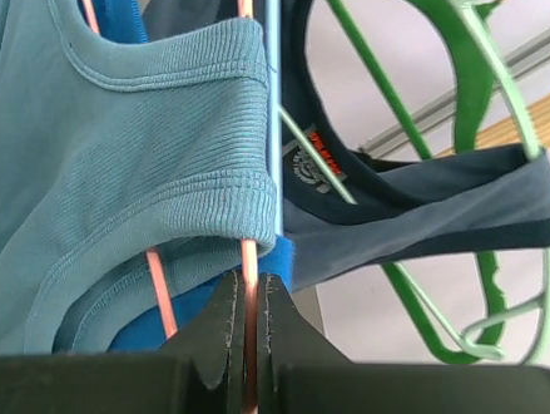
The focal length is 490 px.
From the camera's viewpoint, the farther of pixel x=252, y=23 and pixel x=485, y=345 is pixel x=485, y=345.
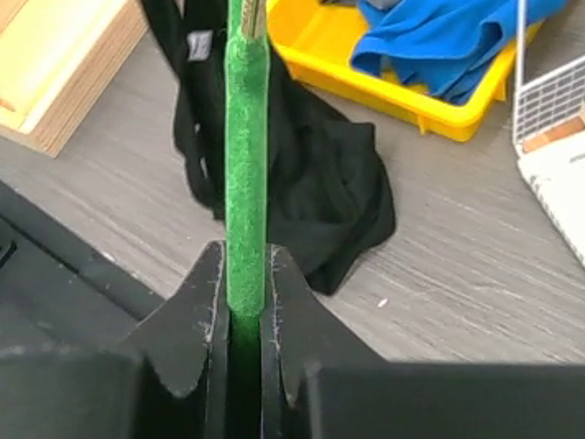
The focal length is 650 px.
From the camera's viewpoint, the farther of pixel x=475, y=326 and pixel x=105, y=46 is pixel x=105, y=46.
